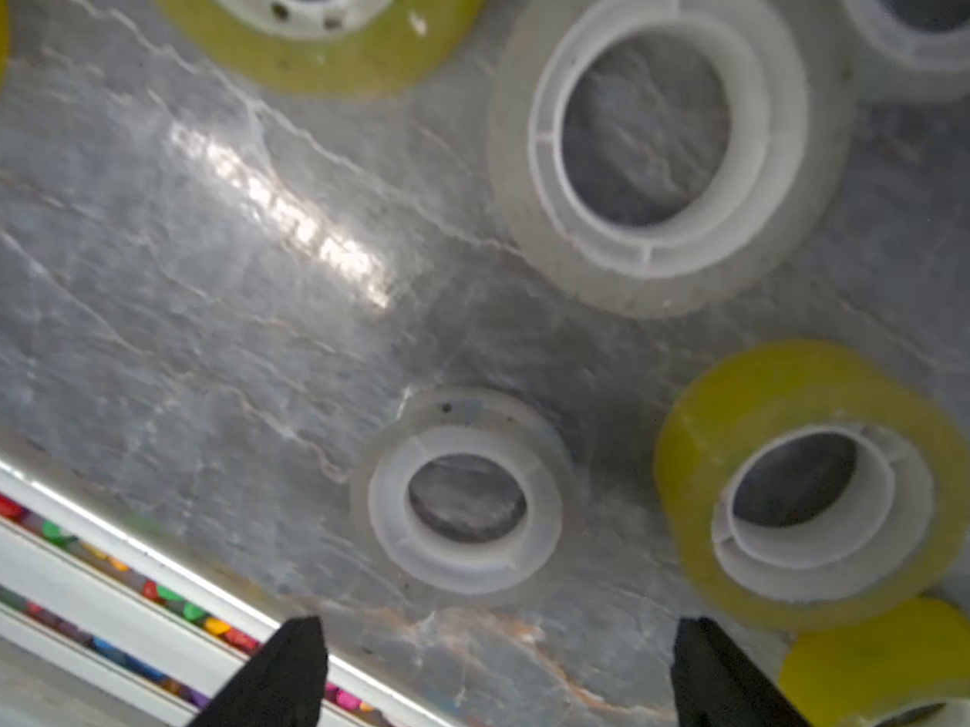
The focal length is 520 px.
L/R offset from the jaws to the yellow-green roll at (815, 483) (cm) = 7 right
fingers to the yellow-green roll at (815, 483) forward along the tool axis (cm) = 2
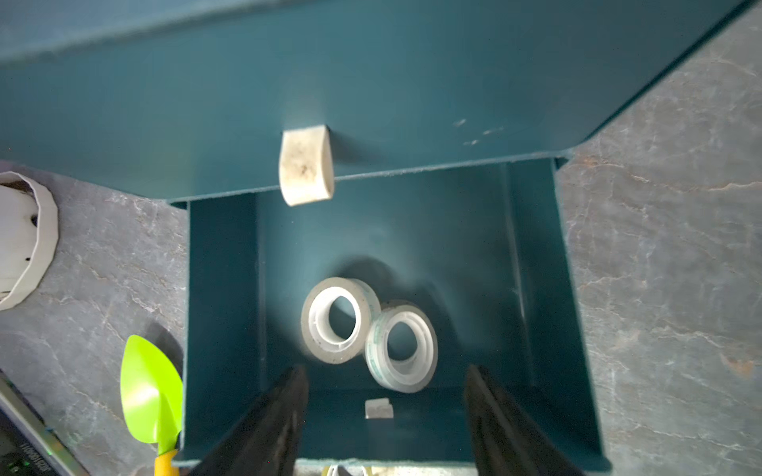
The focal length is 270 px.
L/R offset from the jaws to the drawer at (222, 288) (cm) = 10 left
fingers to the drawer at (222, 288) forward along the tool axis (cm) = 7
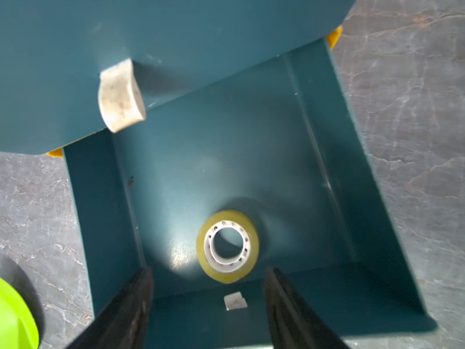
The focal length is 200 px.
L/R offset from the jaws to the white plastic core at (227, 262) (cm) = 2 right
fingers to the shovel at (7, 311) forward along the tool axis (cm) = 7
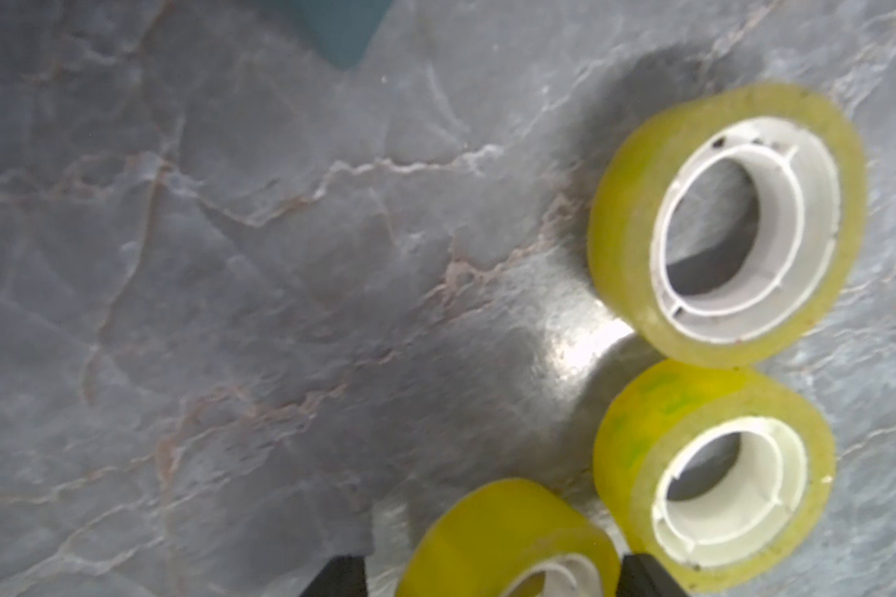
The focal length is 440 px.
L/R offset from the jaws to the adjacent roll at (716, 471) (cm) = 6 right
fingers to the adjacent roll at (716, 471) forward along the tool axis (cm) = 2
